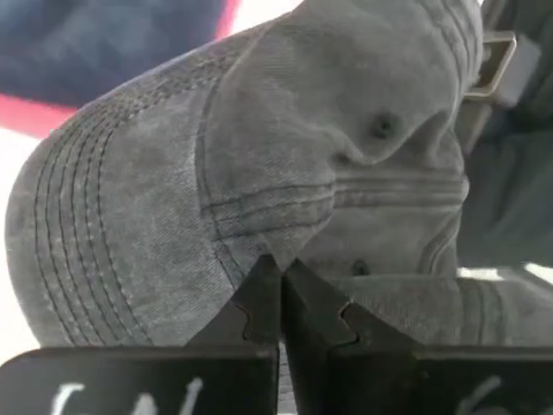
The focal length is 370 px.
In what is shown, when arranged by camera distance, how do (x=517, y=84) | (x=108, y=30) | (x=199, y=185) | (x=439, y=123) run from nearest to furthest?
(x=199, y=185), (x=439, y=123), (x=108, y=30), (x=517, y=84)

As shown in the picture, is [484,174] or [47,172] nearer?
[47,172]

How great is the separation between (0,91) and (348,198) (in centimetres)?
20.9

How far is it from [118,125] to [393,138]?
0.10 metres

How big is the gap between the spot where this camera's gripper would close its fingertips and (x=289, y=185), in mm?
27

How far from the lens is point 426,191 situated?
0.483 ft

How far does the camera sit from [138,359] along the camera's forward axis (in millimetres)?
33

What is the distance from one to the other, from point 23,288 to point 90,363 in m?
0.11

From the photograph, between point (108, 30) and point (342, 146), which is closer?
point (342, 146)

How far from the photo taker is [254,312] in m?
0.07

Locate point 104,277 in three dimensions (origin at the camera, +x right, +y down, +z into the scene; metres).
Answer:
(-0.056, 0.023, 0.117)

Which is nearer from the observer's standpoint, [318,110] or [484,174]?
[318,110]

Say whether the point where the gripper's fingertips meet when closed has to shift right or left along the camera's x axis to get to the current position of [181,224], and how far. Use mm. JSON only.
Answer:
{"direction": "left", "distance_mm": 31}

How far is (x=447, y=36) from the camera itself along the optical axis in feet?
0.45

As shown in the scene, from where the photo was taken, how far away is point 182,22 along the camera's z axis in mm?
231

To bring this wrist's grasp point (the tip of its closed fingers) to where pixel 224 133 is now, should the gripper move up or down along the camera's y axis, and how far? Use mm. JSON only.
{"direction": "up", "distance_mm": 43}

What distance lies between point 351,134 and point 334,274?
0.05m

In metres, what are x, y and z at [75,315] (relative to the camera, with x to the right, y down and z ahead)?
(-0.067, 0.036, 0.118)

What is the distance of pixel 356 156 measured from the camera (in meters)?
0.13

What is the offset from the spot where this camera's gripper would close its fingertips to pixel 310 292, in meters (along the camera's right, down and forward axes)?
(0.006, -0.002, -0.028)

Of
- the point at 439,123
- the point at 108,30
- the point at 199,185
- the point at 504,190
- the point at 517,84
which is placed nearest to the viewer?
the point at 199,185

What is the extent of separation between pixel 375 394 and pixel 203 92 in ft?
0.35

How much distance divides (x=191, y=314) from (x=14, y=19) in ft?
0.61

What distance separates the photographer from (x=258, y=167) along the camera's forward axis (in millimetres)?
111

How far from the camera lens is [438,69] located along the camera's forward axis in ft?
0.44

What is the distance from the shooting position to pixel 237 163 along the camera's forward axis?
0.11m

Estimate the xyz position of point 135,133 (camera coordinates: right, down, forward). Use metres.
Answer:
(-0.048, -0.025, 0.123)
